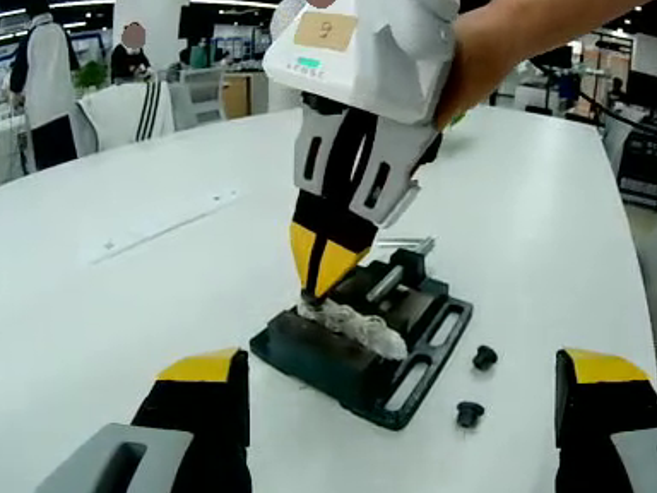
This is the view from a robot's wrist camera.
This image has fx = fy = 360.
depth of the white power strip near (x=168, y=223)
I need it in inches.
Roughly 19.5 inches
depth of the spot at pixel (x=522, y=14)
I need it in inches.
Roughly 6.0 inches
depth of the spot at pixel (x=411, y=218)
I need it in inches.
Roughly 19.8 inches
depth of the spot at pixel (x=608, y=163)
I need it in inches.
Roughly 31.3 inches
